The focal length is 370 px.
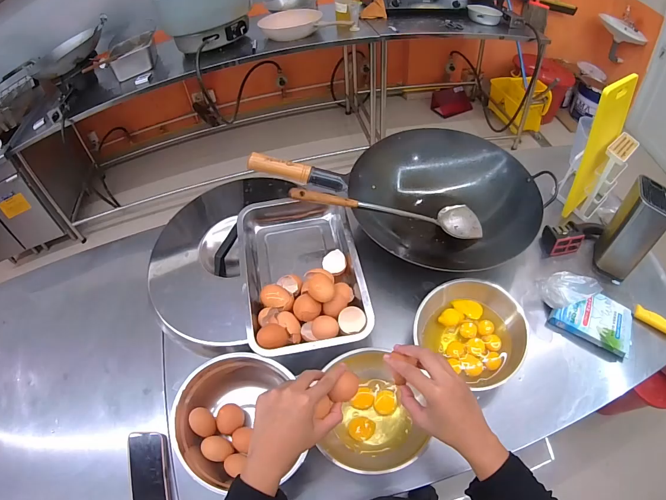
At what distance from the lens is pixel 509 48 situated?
7.397 feet

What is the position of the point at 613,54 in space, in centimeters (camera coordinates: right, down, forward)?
(248.5, -183.6, 222.2)

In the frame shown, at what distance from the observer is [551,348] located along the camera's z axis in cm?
61.6

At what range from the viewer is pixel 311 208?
2.486 ft

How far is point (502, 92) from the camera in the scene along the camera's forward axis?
89.11 inches

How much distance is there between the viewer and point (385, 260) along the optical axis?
0.718m

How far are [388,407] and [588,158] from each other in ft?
2.127

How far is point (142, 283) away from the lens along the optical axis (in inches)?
28.94

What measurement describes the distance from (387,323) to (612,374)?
0.481 meters

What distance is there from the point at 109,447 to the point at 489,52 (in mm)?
3058

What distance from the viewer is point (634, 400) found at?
85.2 cm

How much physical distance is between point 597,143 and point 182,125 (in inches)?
99.73

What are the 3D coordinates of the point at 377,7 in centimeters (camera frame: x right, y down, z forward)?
(20.9, -126.5, 158.8)

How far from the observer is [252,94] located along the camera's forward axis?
230.4 cm

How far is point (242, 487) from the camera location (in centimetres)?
34.0

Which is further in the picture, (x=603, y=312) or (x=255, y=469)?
(x=603, y=312)

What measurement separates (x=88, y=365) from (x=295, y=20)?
5.167ft

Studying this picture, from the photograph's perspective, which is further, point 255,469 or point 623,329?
point 623,329

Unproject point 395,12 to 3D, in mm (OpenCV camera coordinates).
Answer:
(317, -1283, 1651)

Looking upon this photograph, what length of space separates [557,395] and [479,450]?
12.61 inches
